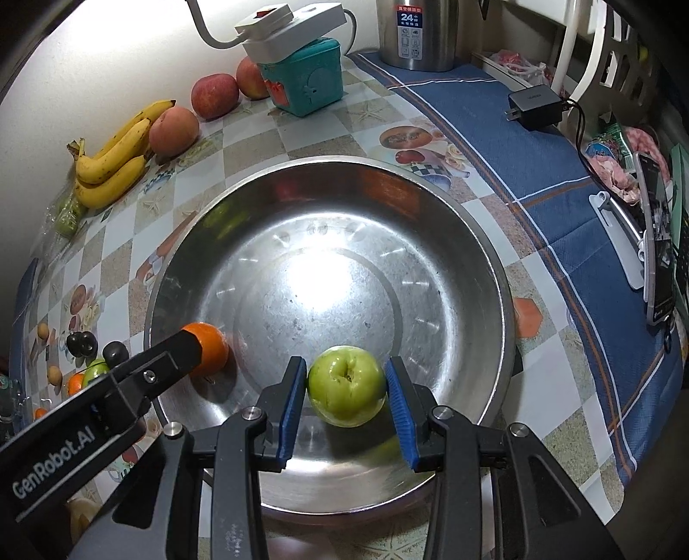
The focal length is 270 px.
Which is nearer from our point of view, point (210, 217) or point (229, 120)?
point (210, 217)

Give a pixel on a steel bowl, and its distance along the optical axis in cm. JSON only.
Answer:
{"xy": [327, 162], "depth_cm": 17.5}

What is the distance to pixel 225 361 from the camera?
0.529 feet

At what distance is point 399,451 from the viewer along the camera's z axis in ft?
0.430

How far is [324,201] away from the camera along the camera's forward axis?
19.2cm

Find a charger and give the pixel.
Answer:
(534, 104)

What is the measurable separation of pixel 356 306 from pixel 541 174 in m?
0.236

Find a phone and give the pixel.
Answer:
[657,241]

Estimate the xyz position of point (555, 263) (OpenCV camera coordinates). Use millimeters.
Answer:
(170, -26, 161)

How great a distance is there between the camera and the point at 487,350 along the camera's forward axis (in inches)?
5.10

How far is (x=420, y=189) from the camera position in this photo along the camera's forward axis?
15.8 centimetres

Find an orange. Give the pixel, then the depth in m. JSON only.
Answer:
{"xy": [211, 349], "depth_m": 0.148}

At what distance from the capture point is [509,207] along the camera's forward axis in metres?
0.182

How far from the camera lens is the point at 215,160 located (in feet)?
0.804

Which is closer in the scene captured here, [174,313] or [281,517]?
[281,517]

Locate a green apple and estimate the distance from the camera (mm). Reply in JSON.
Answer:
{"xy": [347, 386], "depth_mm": 102}

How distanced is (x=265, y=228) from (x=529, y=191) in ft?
0.783

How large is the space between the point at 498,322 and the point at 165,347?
16.6 centimetres

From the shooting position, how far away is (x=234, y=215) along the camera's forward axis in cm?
18.8

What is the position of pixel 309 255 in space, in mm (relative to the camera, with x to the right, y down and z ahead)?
(-24, -30, 188)

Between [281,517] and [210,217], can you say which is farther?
[210,217]

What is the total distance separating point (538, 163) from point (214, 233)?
1.057ft
